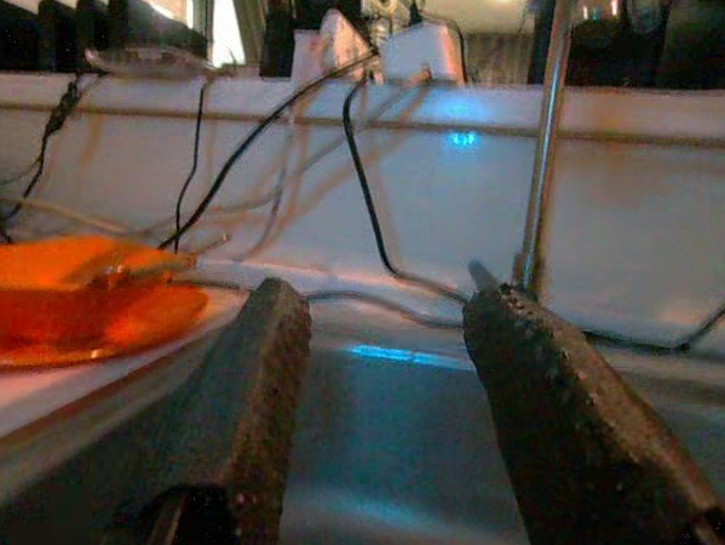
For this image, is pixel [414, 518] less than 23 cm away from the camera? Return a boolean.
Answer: False
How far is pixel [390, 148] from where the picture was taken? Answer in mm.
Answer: Roughly 507 mm
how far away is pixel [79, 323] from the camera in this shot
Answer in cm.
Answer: Roughly 37.2 cm
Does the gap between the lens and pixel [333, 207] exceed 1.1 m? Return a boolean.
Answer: False
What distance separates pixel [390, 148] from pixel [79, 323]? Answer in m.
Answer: Roughly 0.333 m
